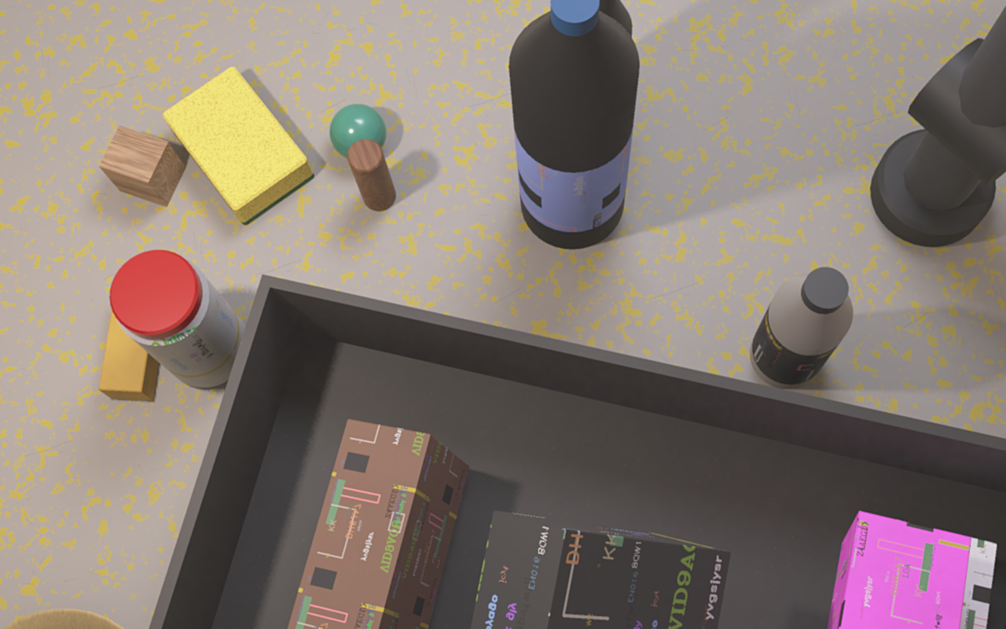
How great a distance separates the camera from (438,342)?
0.950 meters

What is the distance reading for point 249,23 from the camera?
112.6 cm

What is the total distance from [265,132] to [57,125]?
201 mm

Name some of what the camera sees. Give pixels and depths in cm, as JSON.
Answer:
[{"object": "jar", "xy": [177, 317], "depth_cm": 88.6}, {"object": "bottle", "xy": [573, 122], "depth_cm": 82.2}]

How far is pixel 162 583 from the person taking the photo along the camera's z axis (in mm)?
975

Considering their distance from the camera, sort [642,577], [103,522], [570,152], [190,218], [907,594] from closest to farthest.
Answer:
[642,577] < [907,594] < [570,152] < [103,522] < [190,218]

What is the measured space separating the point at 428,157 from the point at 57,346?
1.146 feet

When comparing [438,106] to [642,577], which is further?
[438,106]

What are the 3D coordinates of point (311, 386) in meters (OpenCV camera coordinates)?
(-0.156, 0.059, 1.015)

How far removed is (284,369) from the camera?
100.4 centimetres

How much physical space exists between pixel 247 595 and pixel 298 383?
172 millimetres

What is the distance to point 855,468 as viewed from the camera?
0.974 meters

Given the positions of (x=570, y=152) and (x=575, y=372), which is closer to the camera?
(x=570, y=152)

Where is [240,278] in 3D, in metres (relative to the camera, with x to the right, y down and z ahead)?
(-0.222, -0.030, 1.050)

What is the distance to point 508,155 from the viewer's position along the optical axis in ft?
3.521

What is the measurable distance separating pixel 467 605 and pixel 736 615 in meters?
0.205

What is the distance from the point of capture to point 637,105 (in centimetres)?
108.2

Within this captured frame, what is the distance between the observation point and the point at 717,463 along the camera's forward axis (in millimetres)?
980
